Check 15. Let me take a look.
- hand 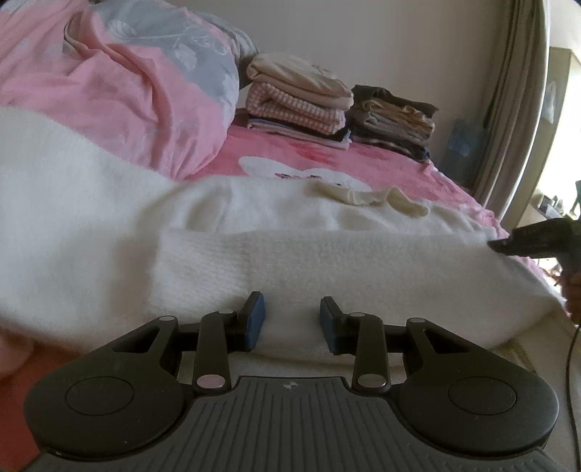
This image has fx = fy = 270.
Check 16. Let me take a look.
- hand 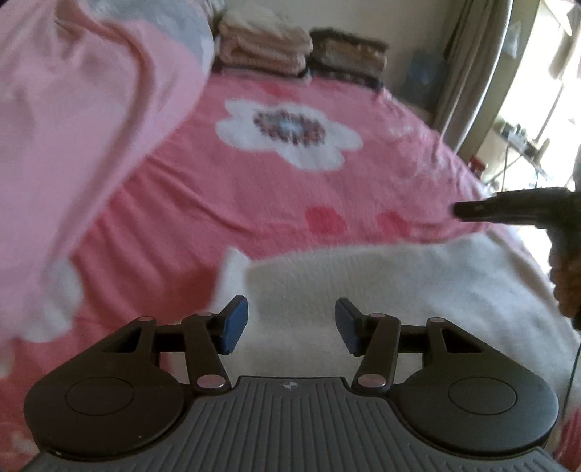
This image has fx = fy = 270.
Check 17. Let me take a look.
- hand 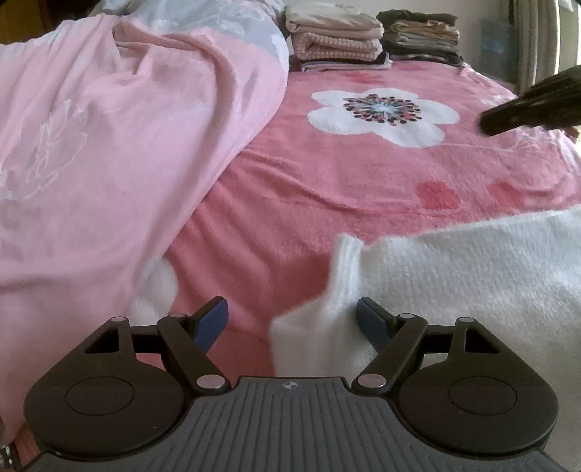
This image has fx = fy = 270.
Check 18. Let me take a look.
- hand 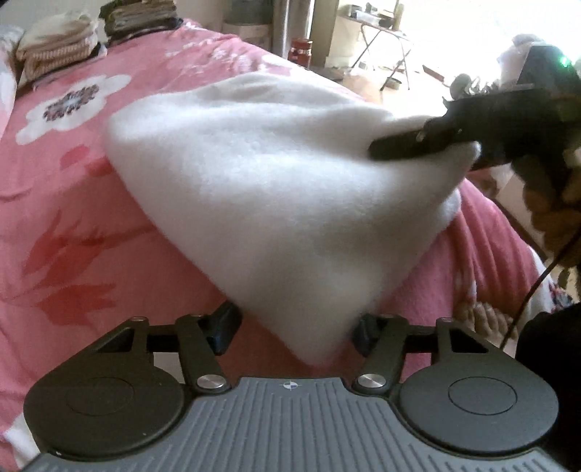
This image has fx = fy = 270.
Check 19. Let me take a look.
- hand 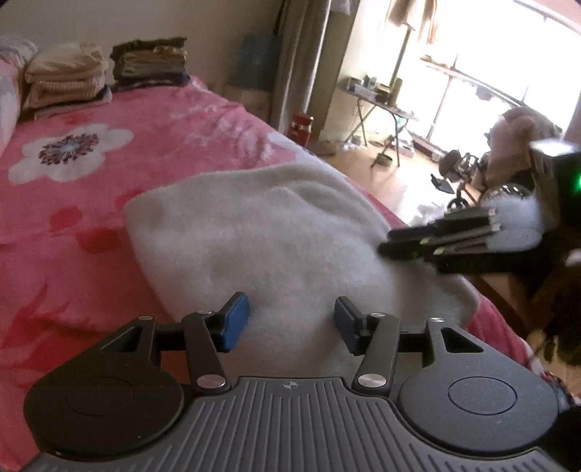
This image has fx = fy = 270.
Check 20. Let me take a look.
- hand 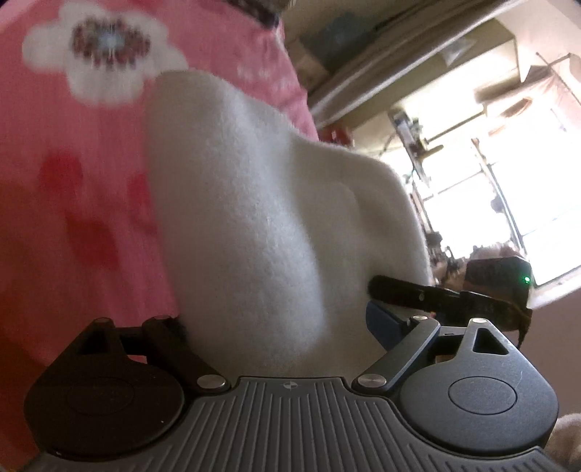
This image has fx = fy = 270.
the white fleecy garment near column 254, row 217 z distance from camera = 12.1 centimetres
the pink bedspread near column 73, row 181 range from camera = 17.2 centimetres
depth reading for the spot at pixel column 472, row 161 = 246.0 centimetres
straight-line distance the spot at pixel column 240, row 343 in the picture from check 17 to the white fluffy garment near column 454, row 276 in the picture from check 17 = 14.2 centimetres
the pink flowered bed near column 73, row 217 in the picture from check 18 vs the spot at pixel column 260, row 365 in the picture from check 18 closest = the spot at pixel column 260, row 365 in the picture from check 18
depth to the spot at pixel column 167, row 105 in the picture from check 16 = 29.5 centimetres
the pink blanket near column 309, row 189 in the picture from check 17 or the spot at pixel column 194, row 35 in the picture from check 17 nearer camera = the pink blanket near column 309, row 189 in the picture from check 17
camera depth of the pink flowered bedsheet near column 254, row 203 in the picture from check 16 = 28.6 centimetres
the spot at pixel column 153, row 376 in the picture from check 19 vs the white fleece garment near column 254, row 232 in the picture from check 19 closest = the spot at pixel column 153, row 376 in the picture from check 19
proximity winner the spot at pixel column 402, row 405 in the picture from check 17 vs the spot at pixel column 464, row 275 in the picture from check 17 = the spot at pixel column 402, row 405 in the picture from check 17
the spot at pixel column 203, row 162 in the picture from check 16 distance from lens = 31.3 centimetres
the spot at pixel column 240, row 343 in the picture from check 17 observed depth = 15.9 centimetres
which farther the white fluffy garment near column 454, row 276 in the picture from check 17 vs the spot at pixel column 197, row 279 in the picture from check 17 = the spot at pixel column 197, row 279 in the picture from check 17
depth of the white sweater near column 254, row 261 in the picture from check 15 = 17.1 centimetres
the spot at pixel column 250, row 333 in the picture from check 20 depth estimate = 10.7 centimetres
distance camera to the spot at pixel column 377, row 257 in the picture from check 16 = 23.6 centimetres
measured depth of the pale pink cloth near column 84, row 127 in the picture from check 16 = 18.9 centimetres
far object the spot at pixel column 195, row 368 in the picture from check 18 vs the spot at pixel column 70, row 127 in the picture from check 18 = the spot at pixel column 70, row 127 in the picture from check 18
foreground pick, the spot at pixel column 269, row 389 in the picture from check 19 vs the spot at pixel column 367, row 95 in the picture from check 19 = the spot at pixel column 269, row 389 in the picture from check 19
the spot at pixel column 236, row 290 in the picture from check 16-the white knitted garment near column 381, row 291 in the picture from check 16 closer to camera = the spot at pixel column 236, row 290 in the picture from check 16
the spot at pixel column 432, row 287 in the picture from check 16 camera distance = 22.8 centimetres
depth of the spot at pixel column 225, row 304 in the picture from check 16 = 17.1 centimetres
